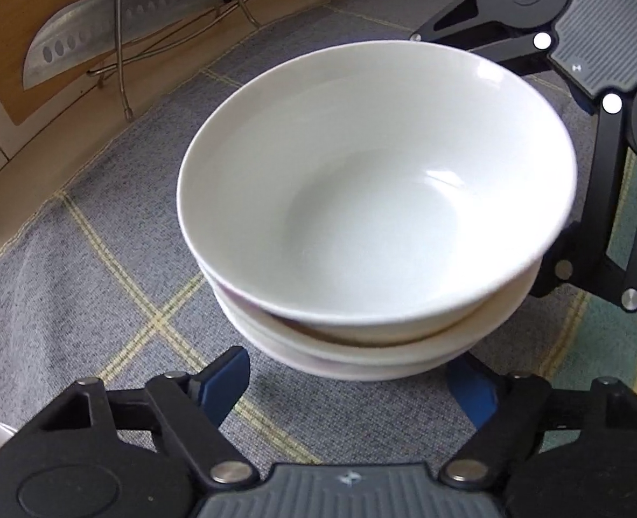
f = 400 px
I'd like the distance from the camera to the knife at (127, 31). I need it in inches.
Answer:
about 9.9 in
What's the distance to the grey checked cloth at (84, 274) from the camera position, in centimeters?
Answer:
about 20.6 cm
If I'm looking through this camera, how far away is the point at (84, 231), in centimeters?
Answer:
about 22.3 cm
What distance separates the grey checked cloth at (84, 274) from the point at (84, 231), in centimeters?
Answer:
about 3.3 cm
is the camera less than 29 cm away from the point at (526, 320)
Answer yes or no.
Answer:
yes
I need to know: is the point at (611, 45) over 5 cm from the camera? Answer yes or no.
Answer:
yes
